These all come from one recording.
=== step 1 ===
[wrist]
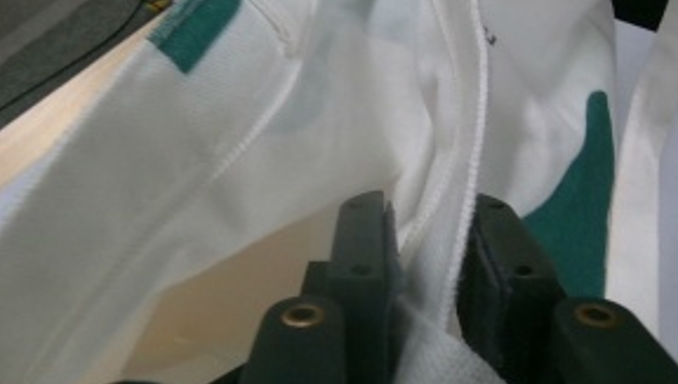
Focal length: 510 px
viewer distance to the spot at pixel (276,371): 0.061 metres
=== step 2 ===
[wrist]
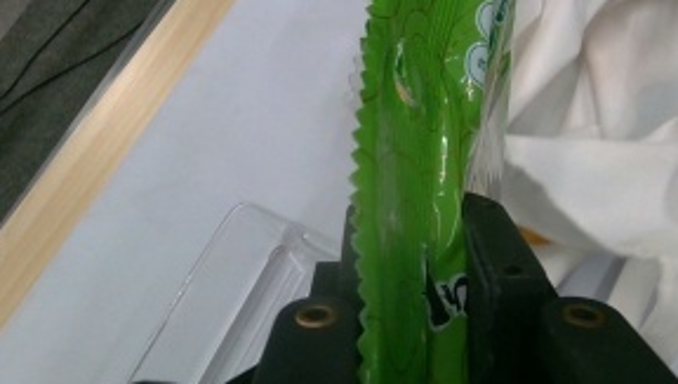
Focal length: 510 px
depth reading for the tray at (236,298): 0.352 metres
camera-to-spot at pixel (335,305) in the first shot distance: 0.074 metres
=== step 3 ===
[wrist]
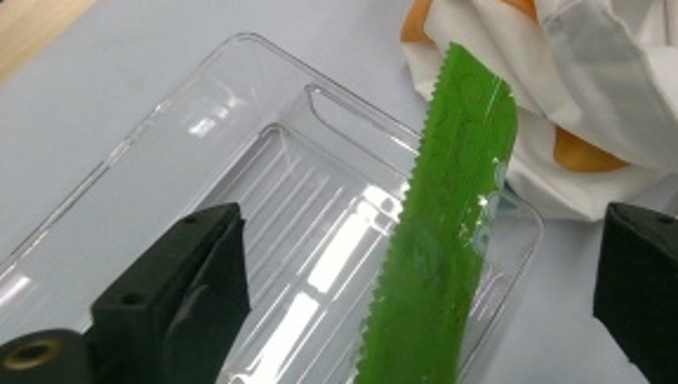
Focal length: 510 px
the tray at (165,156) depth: 0.294 metres
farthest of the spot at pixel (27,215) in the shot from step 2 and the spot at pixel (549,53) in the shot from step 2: the spot at pixel (27,215) in the shot from step 2
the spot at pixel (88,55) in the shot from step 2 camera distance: 1.342 metres
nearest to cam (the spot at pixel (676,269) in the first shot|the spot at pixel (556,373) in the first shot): the spot at pixel (556,373) in the first shot
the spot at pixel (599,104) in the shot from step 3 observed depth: 0.208 metres
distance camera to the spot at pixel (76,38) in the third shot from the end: 1.472 metres
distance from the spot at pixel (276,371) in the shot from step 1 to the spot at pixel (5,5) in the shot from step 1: 1.872 metres
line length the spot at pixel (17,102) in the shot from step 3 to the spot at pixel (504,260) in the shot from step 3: 0.294 metres
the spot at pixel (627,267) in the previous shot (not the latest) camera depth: 0.316 metres
